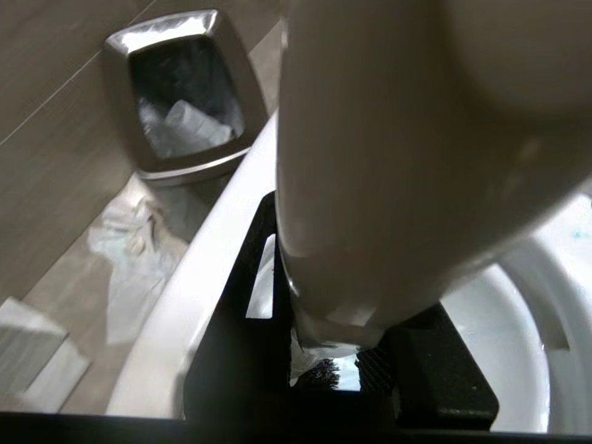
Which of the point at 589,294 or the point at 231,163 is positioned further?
the point at 231,163

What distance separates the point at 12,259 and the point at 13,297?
0.100 metres

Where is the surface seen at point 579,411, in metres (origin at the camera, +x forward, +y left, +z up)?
(0.310, -0.219, -0.147)

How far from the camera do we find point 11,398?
0.624 metres

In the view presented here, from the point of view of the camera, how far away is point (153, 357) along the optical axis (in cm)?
26.6

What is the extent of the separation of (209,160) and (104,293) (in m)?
0.377

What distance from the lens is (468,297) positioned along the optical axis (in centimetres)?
39.9

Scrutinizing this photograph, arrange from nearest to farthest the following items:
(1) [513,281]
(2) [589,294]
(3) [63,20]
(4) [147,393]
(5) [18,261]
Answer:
(4) [147,393], (2) [589,294], (1) [513,281], (3) [63,20], (5) [18,261]

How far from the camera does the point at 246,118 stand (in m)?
0.477

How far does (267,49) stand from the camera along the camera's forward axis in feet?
2.796

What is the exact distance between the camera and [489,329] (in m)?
0.390

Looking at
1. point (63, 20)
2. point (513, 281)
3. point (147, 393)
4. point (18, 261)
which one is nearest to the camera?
point (147, 393)

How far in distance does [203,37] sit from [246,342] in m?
0.517

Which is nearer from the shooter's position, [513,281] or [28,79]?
[513,281]

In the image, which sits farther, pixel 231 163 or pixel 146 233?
pixel 146 233

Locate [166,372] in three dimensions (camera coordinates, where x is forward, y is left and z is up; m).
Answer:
(0.264, 0.088, -0.102)

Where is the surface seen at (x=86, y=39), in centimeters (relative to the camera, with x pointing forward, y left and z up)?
(48.4, 26.3, 22.9)

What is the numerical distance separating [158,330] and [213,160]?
0.231 m

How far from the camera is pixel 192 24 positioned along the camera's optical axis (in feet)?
1.658

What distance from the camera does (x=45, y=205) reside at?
59.1 cm

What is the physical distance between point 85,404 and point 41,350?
0.367 feet

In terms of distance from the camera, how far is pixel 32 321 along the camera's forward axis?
65.9 cm

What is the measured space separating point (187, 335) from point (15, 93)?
0.380 meters
